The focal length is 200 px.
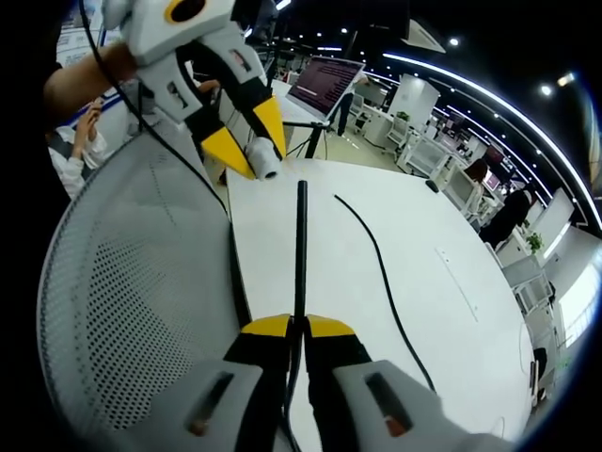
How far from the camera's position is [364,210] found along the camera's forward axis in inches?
21.51

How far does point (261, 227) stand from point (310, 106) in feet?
1.62

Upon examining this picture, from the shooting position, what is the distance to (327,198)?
1.749 ft

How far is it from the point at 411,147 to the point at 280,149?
3.21 metres

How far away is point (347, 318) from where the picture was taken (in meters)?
0.30

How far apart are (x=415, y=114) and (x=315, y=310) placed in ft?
21.34

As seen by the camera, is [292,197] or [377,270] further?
[292,197]

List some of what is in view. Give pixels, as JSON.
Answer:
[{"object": "cable", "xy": [301, 250]}]

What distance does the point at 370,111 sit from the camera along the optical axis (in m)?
4.01

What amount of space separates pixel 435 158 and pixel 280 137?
135.38 inches

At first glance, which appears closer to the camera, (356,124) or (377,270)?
(377,270)

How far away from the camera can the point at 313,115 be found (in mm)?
595

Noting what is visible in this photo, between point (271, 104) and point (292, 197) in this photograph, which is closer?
point (271, 104)

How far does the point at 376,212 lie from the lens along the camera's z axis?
560 millimetres

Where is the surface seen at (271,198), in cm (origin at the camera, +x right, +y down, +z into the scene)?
(-7.0, -7.0, 46.5)

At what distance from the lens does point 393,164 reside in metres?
3.66

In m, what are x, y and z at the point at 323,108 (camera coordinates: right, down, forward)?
(0.072, -0.389, 0.564)

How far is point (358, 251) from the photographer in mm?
422
